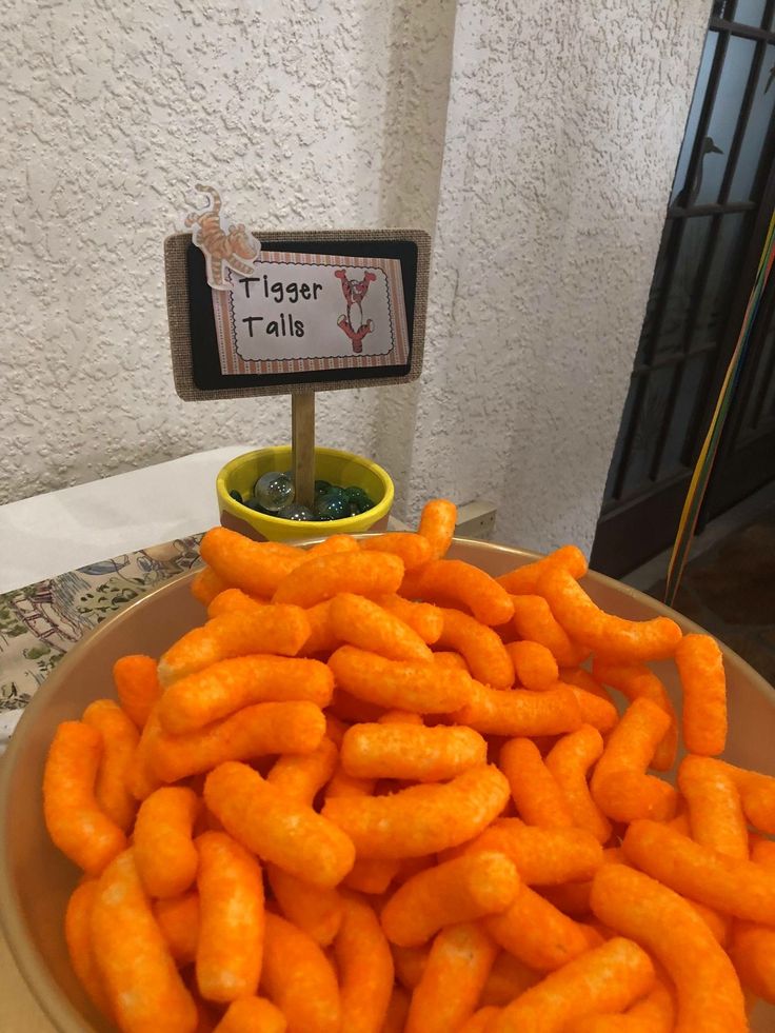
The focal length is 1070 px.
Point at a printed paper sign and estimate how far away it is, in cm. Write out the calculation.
Location: (312, 314)
Edges: (215, 320), (404, 308)
Span in pixels = √((404 − 215)² + (320 − 308)²) = 189 px
Physical span ≈ 9.3 cm
Depth = focal length × physical span / span in pixels = 1070 × 9.3 / 189 = 52.7 cm
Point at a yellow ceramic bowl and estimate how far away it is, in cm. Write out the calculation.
Location: (323, 470)
Edges: (218, 495), (393, 493)
Span in pixels = √((393 − 218)² + (495 − 493)²) = 175 px
Physical span ≈ 9.4 cm
Depth = focal length × physical span / span in pixels = 1070 × 9.4 / 175 = 57.5 cm
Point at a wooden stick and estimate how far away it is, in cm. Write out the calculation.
Location: (303, 445)
Edges: (302, 394), (307, 508)
Span in pixels = √((307 − 302)² + (508 − 394)²) = 114 px
Physical span ≈ 5.8 cm
Depth = focal length × physical span / span in pixels = 1070 × 5.8 / 114 = 54.4 cm
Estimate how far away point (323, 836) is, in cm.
34.1
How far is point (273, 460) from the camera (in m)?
0.597
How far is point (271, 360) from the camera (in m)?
0.526
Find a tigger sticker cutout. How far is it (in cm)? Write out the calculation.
Location: (222, 242)
Edges: (197, 184), (232, 289)
Span in pixels = √((232 − 197)² + (289 − 184)²) = 111 px
Physical span ≈ 5.1 cm
Depth = focal length × physical span / span in pixels = 1070 × 5.1 / 111 = 49.2 cm
